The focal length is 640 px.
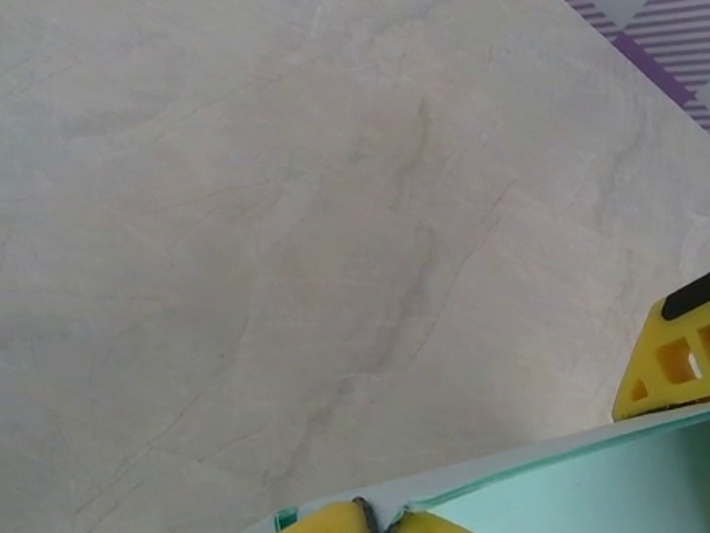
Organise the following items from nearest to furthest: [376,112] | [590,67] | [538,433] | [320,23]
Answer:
[538,433]
[376,112]
[320,23]
[590,67]

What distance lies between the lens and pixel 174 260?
250 mm

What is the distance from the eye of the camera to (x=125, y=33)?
12.21 inches

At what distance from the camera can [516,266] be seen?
1.071ft

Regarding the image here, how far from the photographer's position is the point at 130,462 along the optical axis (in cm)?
20.2

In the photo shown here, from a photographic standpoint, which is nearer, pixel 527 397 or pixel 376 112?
pixel 527 397

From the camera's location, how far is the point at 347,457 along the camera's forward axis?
9.09 inches

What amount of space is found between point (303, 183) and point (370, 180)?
37mm

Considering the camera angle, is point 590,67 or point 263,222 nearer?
point 263,222

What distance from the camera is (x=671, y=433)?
146mm

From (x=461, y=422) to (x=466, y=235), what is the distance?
104mm

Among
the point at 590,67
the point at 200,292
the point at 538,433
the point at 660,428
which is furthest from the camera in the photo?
the point at 590,67

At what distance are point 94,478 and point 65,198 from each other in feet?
0.360

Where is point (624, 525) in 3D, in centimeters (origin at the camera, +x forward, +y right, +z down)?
(13.4, 5.9, 5.7)

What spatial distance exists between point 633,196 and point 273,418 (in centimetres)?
29.4

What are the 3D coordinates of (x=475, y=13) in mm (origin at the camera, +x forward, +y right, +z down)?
(460, 86, -179)

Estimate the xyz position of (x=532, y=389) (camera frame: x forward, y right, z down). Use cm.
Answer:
(28.4, 8.1, 5.6)

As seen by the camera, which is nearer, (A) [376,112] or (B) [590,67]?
(A) [376,112]

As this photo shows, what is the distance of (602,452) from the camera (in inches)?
5.40

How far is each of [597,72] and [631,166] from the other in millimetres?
97

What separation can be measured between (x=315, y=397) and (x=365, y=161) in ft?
0.446

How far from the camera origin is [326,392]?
0.243 meters

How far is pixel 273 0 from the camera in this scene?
0.372 metres
